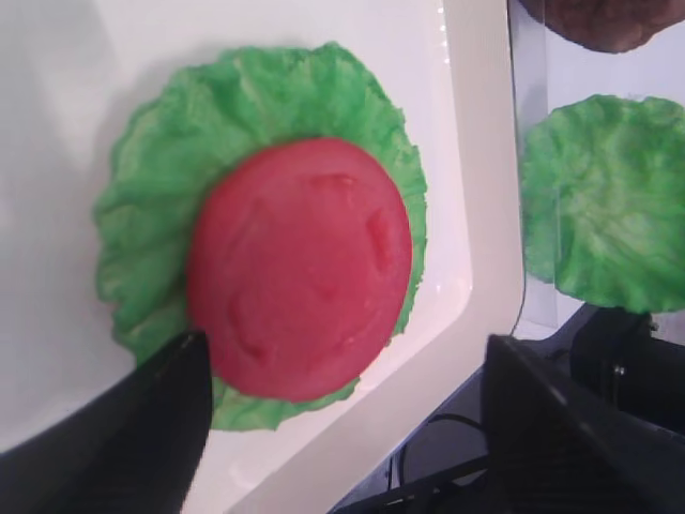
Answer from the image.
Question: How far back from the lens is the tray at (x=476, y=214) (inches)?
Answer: 10.4

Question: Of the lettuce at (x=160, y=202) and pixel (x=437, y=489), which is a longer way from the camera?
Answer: pixel (x=437, y=489)

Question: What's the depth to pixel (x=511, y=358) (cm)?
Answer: 10.3

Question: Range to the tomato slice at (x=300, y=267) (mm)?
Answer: 142

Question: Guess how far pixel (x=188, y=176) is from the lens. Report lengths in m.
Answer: 0.132

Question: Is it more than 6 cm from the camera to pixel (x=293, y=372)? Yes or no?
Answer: yes

